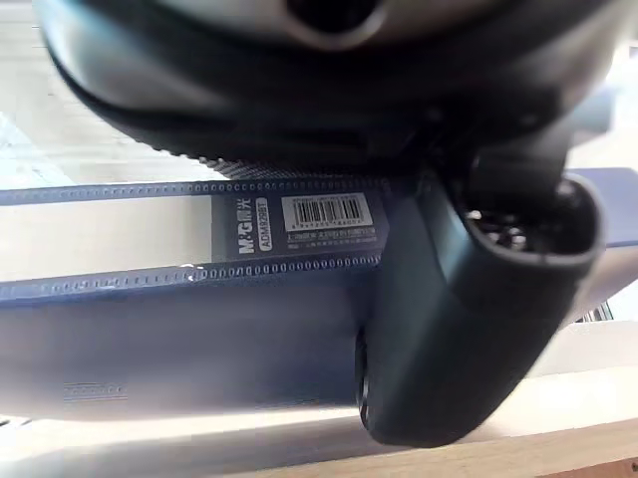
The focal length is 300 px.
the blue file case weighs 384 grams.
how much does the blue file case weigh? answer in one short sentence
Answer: the blue file case weighs 384 grams.
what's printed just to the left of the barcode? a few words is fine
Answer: the m&g logo
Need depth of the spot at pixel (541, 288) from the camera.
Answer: Its depth is about 1.7 inches.
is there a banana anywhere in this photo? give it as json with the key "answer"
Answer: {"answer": "no"}
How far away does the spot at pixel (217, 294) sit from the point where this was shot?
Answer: The spot at pixel (217, 294) sits about 2.9 inches away.
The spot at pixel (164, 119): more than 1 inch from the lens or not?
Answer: Yes.
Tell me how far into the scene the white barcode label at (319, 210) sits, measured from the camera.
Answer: Maybe 3.3 inches.
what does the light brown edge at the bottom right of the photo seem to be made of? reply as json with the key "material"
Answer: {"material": "wood"}
